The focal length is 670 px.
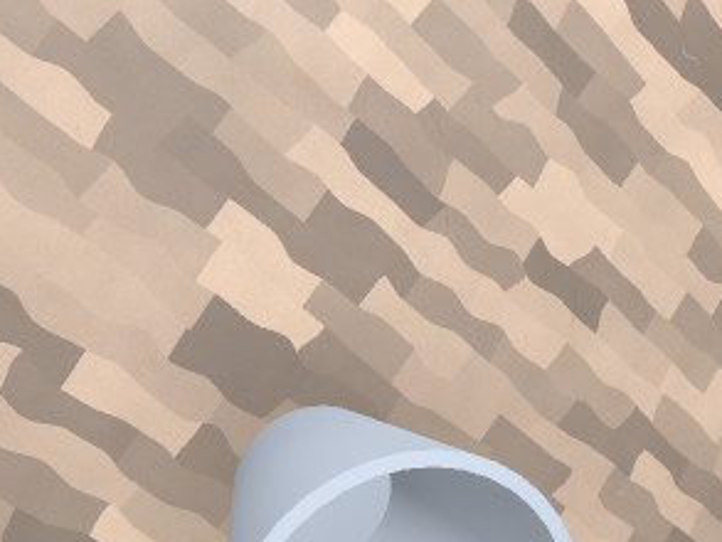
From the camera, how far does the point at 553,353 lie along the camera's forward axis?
0.205 m

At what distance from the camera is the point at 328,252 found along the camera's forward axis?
184 millimetres

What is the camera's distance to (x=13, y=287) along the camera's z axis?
163 mm

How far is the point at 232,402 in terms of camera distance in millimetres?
178

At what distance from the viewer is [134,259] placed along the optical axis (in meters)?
0.170

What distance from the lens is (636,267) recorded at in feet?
0.698

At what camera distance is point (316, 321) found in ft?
0.603
